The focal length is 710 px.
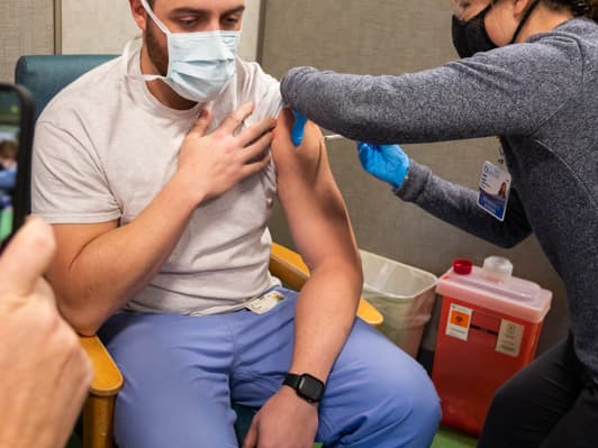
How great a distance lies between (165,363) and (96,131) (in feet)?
1.55

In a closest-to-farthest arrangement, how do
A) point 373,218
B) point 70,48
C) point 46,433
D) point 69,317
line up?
point 46,433, point 69,317, point 70,48, point 373,218

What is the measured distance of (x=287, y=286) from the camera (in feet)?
5.66

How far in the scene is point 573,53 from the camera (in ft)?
3.65

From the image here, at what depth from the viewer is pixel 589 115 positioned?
1.12 meters

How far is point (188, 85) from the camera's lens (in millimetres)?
1398

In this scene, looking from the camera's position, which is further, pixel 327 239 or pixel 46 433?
pixel 327 239

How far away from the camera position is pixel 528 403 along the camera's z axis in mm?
1473

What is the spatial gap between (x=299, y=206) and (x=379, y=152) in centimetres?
22

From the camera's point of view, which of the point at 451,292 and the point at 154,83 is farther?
the point at 451,292

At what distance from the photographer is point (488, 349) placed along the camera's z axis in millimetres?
2145

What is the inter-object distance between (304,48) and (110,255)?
142cm

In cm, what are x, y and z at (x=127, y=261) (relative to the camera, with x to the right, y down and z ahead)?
(-30, 7, 125)

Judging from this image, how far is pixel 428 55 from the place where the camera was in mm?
2234

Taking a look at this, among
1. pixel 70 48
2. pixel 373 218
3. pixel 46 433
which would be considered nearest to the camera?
pixel 46 433

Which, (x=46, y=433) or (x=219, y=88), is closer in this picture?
(x=46, y=433)

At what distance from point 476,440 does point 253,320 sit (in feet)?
3.56

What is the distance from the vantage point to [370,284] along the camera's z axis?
8.10ft

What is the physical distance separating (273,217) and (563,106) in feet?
5.45

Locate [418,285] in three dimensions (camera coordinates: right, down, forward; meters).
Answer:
(0.40, 0.21, 2.39)

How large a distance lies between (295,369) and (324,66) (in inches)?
53.3

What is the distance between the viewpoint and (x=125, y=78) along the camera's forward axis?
1463mm

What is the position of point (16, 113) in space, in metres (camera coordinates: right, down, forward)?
(-0.23, -0.09, 0.58)
